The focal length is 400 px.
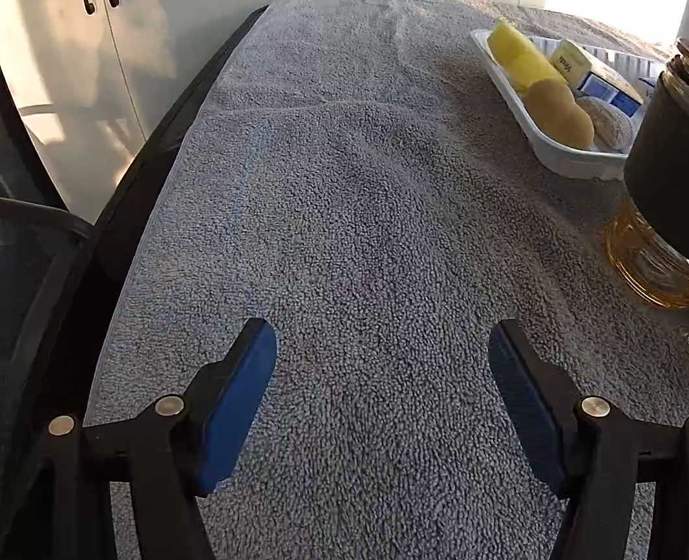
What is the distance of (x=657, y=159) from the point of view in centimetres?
12.0

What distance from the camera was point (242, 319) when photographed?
16.6 centimetres

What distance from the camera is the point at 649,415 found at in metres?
0.12

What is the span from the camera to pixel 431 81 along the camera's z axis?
0.926 feet

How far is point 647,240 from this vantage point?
13.9cm

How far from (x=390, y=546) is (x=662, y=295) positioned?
163 millimetres

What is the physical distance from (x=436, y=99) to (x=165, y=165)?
0.649 feet

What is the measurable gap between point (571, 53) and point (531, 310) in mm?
227

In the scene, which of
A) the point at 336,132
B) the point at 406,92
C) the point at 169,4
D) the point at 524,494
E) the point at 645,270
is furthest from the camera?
the point at 169,4

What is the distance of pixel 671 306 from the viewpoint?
0.15 meters

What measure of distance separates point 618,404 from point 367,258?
129 millimetres

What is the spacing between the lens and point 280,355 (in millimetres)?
157

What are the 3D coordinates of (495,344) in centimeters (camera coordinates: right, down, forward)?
(4.3, 2.0, 10.8)

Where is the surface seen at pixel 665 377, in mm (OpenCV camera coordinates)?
(140, 50, 132)

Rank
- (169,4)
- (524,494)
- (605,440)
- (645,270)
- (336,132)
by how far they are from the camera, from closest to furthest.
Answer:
(605,440), (524,494), (645,270), (336,132), (169,4)

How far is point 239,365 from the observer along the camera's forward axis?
0.316 ft

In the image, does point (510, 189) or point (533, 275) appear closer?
point (533, 275)

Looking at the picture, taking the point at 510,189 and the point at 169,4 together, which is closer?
the point at 510,189

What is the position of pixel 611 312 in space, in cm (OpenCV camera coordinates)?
(12.2, 1.9, 15.5)

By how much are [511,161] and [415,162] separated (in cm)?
6.3

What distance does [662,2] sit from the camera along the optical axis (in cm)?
44.2

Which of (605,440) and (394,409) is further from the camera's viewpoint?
(394,409)

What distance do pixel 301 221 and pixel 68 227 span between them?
14.81 inches
